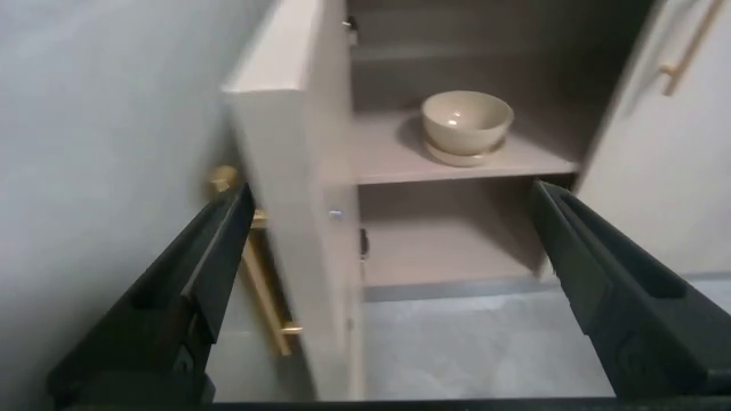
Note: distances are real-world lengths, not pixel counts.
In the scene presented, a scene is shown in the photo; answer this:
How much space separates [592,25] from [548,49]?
4.17 inches

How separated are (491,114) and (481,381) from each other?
56.3cm

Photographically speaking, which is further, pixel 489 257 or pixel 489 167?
pixel 489 257

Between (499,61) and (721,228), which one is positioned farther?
(499,61)

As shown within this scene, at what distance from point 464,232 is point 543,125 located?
0.323 metres

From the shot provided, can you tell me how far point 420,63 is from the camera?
97.2 cm

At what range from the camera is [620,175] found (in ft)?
2.108

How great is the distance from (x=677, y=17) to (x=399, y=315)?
0.751m

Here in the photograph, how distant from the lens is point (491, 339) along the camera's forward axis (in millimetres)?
872

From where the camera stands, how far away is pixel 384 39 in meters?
0.971

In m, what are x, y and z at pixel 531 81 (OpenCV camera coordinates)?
(0.391, -0.299, 0.868)

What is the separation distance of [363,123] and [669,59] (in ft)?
1.653

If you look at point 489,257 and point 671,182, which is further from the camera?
point 489,257

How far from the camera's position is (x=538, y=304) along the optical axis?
0.926 meters

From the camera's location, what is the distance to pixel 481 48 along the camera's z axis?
3.203 ft

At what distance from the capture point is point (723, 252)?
0.821 m

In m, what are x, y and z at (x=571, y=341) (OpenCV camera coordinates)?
(0.480, 0.305, 0.857)

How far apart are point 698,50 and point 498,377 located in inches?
26.68

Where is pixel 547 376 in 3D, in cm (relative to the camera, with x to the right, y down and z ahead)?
(40.1, 36.2, 80.9)

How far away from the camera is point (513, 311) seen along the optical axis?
36.14 inches

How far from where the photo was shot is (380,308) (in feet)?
3.101
